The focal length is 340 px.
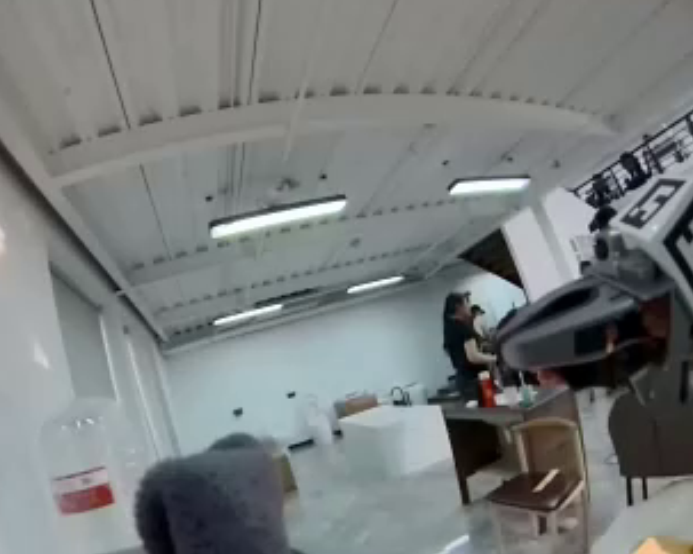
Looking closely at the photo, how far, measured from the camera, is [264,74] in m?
1.839

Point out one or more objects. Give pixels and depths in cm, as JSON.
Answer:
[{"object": "bottle", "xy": [78, 465], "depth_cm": 53.6}]

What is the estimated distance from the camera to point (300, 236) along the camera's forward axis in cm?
396.8

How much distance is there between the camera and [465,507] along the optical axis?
2169 millimetres

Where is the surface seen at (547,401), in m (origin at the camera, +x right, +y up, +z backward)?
(1.107, -0.592, -1.763)

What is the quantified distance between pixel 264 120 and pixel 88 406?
1.816 metres

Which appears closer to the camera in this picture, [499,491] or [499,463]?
[499,491]

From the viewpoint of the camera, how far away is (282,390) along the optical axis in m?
4.484

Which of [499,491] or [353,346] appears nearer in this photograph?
[499,491]

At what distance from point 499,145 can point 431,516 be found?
3.450 metres

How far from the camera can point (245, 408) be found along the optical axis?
4211 millimetres

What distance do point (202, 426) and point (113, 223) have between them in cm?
292.6

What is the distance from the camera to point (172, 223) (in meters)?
2.695

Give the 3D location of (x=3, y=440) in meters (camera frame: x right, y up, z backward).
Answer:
(-1.052, -0.463, -0.633)

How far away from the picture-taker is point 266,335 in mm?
4620

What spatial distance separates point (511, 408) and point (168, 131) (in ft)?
7.913

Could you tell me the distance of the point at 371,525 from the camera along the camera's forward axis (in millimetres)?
2181

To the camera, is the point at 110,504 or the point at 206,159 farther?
the point at 206,159
